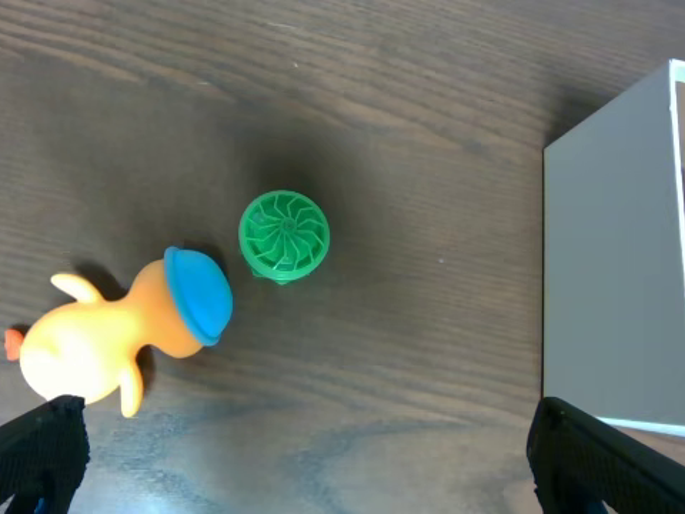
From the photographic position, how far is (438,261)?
1.011 feet

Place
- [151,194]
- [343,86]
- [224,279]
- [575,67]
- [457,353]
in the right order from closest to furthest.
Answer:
[224,279] < [151,194] < [457,353] < [343,86] < [575,67]

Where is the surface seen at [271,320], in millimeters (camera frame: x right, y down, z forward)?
(-42, 37, 271)

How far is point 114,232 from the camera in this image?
260 mm

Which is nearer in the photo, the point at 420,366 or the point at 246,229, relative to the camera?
the point at 246,229

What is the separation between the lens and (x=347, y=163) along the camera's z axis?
0.309 meters

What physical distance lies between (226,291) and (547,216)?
228mm

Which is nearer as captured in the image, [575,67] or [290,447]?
[290,447]

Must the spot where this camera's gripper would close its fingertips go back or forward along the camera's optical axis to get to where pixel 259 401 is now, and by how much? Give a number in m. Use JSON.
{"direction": "forward", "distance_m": 0.163}

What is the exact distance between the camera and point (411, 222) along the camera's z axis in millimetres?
310

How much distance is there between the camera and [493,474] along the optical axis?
0.926 feet

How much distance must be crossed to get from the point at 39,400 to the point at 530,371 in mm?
289

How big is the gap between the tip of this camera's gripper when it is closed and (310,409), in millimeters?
178

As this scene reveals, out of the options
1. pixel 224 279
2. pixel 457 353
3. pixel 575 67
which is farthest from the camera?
pixel 575 67

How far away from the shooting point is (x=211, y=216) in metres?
0.277

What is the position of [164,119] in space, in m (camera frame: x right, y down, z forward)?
(-0.113, -0.087, 0.285)

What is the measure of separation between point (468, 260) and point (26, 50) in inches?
12.36

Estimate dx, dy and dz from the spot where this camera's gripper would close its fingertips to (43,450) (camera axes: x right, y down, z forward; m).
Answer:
(-0.043, 0.001, -0.018)

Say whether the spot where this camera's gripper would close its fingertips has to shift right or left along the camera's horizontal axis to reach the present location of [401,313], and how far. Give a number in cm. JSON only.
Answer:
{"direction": "right", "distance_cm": 4.6}

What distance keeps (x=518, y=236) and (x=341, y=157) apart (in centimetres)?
13.3

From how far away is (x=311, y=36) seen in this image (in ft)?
1.073

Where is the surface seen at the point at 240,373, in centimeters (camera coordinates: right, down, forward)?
(-5.8, 6.6, 25.9)

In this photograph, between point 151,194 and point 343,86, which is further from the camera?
point 343,86

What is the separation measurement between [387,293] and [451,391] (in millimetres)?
71

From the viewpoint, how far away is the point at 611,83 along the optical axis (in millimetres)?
386

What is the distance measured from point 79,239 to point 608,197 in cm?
30.5

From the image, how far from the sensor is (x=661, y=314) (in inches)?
8.94
